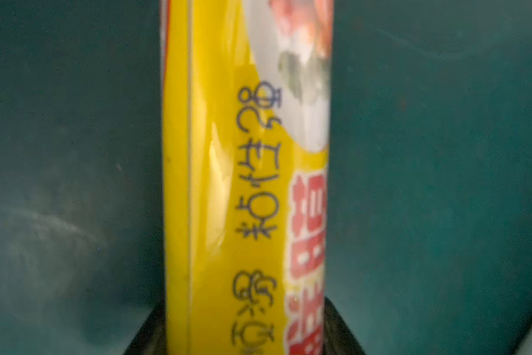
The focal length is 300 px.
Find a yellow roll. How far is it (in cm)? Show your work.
Pixel: (220, 117)
Edge pixels: (163, 153), (328, 153)
Size in pixels = 328 − 163 = 165 px
Real size ≈ 3.7 cm
Depth = focal length × real size / size in pixels = 300 × 3.7 / 165 = 6.7 cm
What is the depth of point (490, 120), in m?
0.12
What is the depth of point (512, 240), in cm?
13.1
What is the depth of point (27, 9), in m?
0.08
